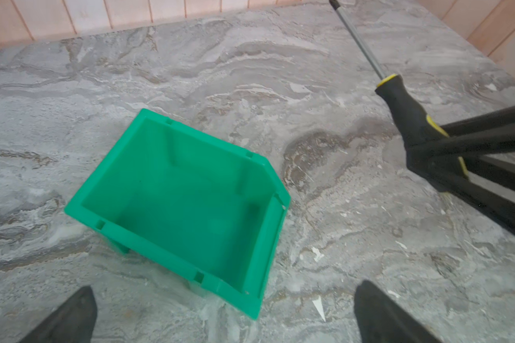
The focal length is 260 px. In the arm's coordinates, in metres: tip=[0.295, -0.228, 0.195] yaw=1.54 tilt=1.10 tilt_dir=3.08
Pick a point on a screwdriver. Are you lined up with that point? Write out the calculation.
Screwdriver: at (420, 129)
Spot straight below the gripper: (213, 327)
Error right in the image ≈ 0.121 m
Error up in the image ≈ 0.088 m
Image right, in the arm's axes = (cos(yaw), sin(yaw)) = (cos(1.54), sin(1.54)) = (0.031, 1.000)
Image up, in the arm's axes = (-sin(yaw), cos(yaw)) = (-1.000, 0.031)
Move = error right × image right + error up × image up = 0.121 × (0.031, 1.000) + 0.088 × (-1.000, 0.031) = (-0.084, 0.124) m
Target = tip + move = (0.295, -0.228) + (-0.084, 0.124) = (0.211, -0.104) m
Distance to move = √((-0.084)² + 0.124²) = 0.150 m
Lined up (within 0.02 m)? 0.150 ≥ 0.02, so no
